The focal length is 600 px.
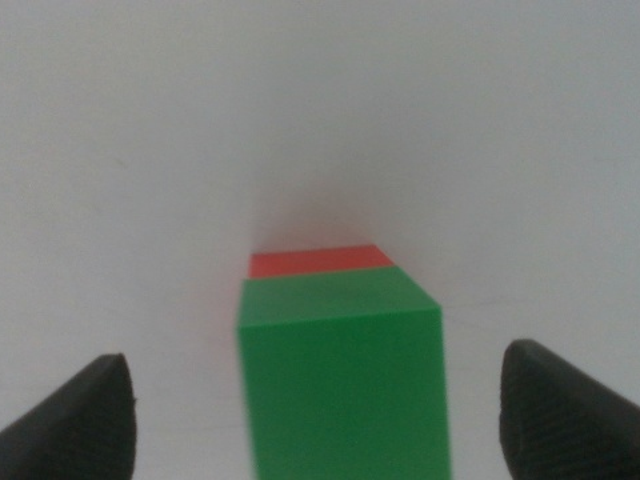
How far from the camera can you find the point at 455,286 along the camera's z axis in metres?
0.223

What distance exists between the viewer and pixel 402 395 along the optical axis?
141 millimetres

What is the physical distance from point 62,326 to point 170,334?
0.038m

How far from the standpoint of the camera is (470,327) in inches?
8.88

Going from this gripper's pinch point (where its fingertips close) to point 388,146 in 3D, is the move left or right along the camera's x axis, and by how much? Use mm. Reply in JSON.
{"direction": "right", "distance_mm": 23}

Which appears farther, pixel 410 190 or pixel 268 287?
pixel 410 190

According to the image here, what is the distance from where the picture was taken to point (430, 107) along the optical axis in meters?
0.212

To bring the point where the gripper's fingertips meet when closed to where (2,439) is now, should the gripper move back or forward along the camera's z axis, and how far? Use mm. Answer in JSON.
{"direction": "back", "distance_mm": 35}

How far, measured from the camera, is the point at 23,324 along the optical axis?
21.1cm

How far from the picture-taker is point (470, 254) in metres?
0.222

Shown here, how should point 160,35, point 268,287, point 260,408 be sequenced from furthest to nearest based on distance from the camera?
1. point 160,35
2. point 268,287
3. point 260,408

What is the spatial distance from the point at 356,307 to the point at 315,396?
0.023m

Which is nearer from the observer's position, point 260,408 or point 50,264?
point 260,408

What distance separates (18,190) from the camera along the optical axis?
203 mm

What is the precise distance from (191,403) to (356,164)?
105 mm

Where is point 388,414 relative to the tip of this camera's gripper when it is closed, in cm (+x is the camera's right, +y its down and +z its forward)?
(1.5, 0.9, 2.0)

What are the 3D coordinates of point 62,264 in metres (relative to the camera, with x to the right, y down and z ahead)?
(-0.090, 0.009, 0.210)

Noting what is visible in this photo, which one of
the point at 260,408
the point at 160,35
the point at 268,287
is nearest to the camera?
the point at 260,408

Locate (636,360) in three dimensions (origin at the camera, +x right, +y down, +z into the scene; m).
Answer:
(0.121, 0.046, 0.236)

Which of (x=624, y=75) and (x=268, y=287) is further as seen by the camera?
(x=624, y=75)

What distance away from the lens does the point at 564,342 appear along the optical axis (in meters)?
0.232

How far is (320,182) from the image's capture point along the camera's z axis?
212 mm

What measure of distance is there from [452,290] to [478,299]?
0.41 inches

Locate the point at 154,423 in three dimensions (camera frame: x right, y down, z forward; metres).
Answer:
(-0.060, 0.067, 0.219)

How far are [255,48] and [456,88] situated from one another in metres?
0.071

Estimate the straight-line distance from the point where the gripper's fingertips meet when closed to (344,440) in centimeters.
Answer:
2.4

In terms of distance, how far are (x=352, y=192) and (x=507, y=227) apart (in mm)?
58
